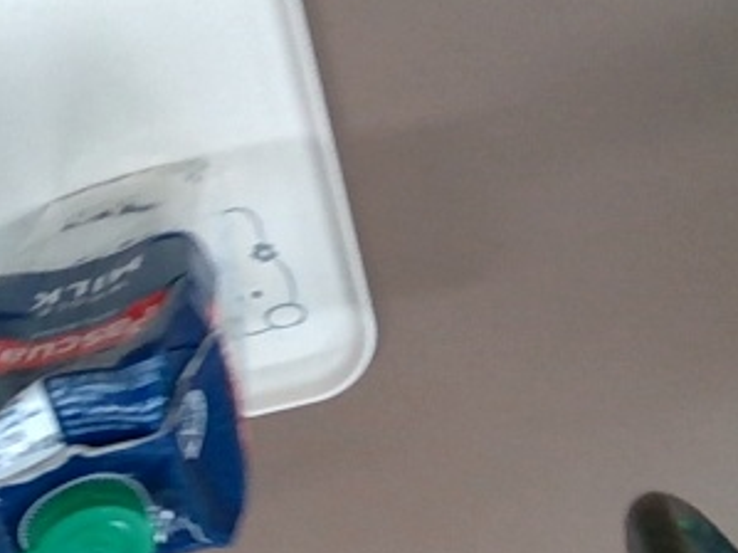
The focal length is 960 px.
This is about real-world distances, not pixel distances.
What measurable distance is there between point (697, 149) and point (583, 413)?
0.456 ft

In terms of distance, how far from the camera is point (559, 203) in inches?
17.22

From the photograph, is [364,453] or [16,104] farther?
[364,453]

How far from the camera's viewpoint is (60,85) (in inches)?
15.17

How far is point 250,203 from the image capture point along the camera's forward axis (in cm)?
41.6

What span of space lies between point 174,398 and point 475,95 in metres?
0.21

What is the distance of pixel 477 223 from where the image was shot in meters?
0.44

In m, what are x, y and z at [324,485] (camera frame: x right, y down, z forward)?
(-0.023, 0.107, 0.489)

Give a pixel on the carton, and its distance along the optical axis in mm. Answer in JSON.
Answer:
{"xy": [92, 428], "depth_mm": 257}

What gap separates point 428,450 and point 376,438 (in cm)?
2.8

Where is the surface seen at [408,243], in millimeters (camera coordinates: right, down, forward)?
(17, -15, 437)

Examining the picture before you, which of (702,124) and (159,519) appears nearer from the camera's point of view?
(159,519)

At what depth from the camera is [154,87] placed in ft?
1.28

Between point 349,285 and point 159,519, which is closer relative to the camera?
point 159,519

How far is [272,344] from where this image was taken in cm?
44.6

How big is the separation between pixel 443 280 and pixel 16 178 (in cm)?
19.6

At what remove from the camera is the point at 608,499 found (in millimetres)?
510

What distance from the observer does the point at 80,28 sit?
37.7 centimetres
